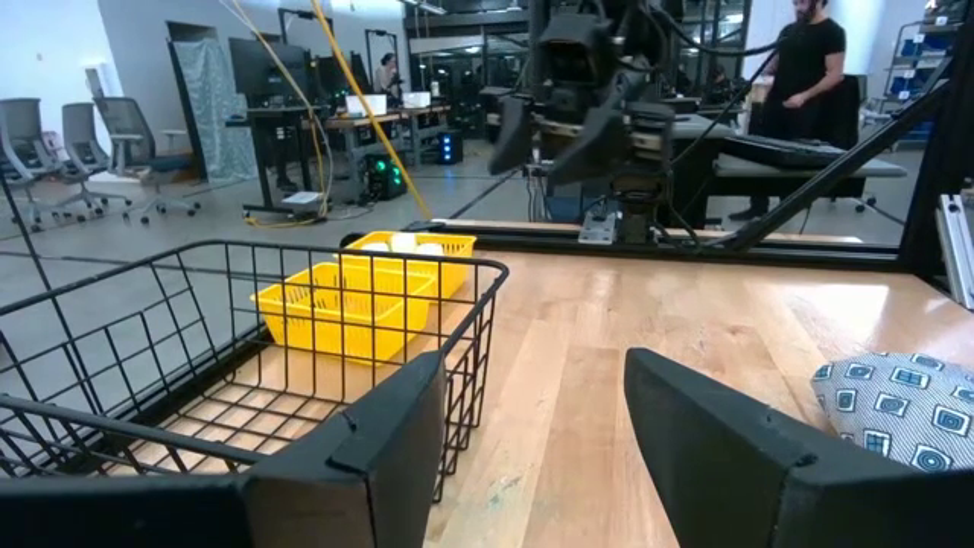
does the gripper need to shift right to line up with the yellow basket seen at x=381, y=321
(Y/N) N.
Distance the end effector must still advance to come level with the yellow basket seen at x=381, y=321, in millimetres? 317
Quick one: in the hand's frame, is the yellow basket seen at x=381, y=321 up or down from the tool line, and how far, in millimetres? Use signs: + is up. -138
